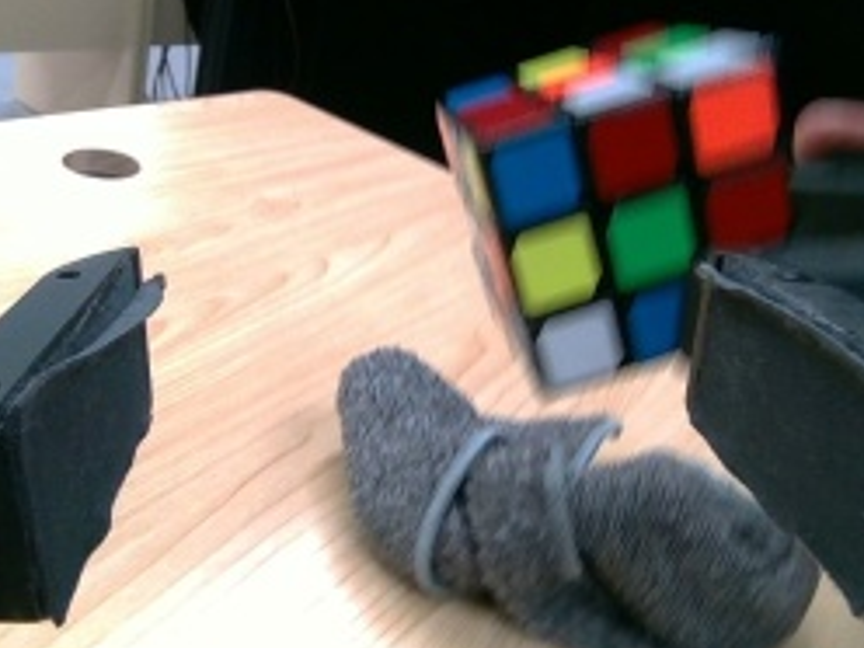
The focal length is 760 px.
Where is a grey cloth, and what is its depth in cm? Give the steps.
Location: (625, 552)
Opposite edges: (342, 424), (791, 633)
Size in pixels = √((791 - 342)² + (633 - 424)²) = 495 px
Real size ≈ 15.4 cm
Depth = focal length × real size / size in pixels = 760 × 15.4 / 495 = 23.6 cm
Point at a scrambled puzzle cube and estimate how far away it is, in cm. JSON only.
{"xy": [614, 155], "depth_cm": 17.8}
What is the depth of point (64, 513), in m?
0.074
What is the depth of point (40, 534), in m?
0.068
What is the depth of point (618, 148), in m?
0.177
